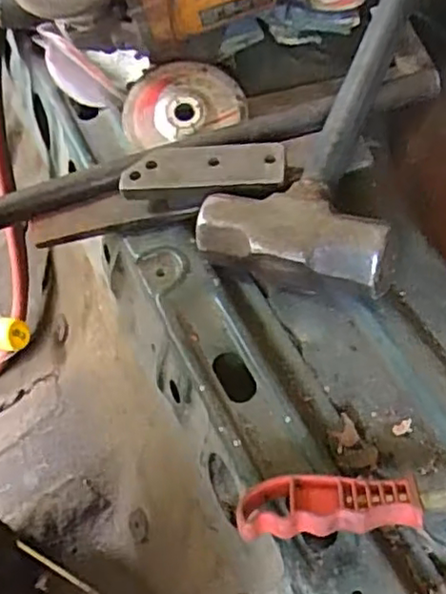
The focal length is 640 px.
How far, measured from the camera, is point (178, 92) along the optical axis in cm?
52.5

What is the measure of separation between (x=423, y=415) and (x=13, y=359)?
0.485 metres

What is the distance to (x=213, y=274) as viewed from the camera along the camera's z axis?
0.442m

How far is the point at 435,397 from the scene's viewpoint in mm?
363

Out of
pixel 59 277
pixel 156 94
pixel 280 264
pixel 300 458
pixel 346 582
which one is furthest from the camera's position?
pixel 59 277

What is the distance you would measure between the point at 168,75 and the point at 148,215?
0.134 meters

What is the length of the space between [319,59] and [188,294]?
0.256 meters

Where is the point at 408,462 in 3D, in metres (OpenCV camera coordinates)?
(0.107, 0.096, 0.356)

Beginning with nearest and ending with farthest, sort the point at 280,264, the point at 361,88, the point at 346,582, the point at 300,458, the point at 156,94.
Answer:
the point at 346,582 < the point at 300,458 < the point at 280,264 < the point at 361,88 < the point at 156,94

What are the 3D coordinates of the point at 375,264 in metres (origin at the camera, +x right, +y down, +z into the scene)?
(0.091, -0.019, 0.375)

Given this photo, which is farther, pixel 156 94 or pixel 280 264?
pixel 156 94

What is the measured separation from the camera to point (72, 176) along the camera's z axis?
496 mm

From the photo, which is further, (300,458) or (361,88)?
(361,88)

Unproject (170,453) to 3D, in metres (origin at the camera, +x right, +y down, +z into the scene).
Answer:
(-0.038, 0.116, 0.471)

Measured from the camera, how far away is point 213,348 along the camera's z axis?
0.416 metres

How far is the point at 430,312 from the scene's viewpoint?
40.2cm

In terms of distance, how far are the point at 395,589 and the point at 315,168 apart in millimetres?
269

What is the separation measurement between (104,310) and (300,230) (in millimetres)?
230

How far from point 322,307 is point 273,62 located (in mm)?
259

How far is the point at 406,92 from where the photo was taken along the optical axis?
0.492 metres

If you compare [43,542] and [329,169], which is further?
[43,542]

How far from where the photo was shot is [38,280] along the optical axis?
2.300 ft

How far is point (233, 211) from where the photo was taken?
1.370 feet
